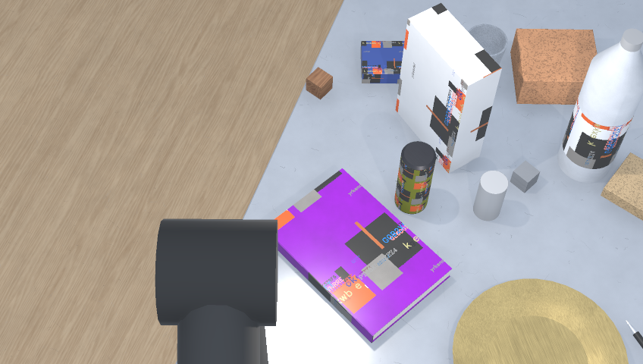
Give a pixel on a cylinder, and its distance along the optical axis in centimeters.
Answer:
[490,195], 165.1 centimeters

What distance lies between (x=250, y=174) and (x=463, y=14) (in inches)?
40.98

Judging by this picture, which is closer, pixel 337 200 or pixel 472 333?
pixel 472 333

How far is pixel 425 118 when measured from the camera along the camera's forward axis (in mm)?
1740

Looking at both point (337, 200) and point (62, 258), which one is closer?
point (337, 200)

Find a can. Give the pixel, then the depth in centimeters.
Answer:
(415, 177), 162.3 centimeters

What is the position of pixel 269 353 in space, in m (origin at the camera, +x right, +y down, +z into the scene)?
(-0.076, 0.251, 1.580)

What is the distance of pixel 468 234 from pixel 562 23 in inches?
19.24

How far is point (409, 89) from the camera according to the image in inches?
68.62

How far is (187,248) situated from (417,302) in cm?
90.2

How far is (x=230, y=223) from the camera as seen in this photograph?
0.790 meters

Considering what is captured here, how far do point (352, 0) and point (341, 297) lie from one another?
2.037ft

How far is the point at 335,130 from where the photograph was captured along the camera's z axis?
1.804m

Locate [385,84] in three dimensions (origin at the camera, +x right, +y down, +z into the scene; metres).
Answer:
(0.111, -0.169, 1.859)

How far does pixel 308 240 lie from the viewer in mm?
1656

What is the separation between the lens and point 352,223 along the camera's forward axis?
167.5 cm

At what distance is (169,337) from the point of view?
8.485 ft

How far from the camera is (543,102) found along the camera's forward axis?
1.839 meters

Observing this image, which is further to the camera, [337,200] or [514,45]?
[514,45]
